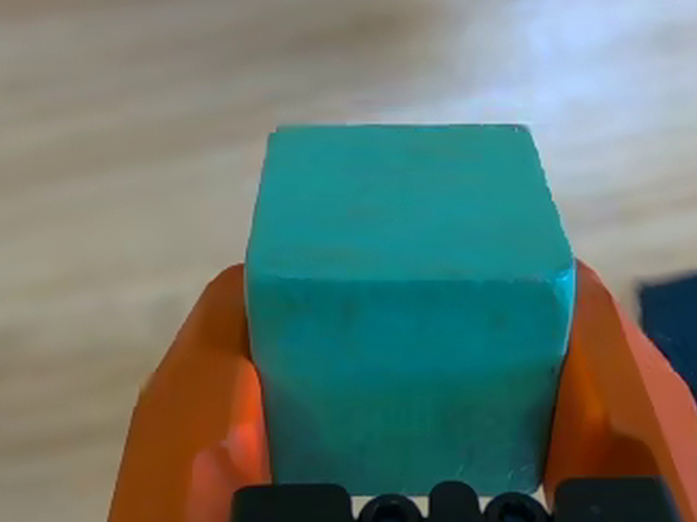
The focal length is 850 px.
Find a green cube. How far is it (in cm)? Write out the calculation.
Pixel: (405, 302)
Opposite edges: (246, 310), (574, 310)
Apparent span = 574 − 246 = 328 px
Real span ≈ 4.0 cm
Distance = focal length × real span / apparent span = 850 × 4.0 / 328 = 10.4 cm
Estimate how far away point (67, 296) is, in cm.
23.6
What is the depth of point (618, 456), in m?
0.096
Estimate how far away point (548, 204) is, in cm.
11.2
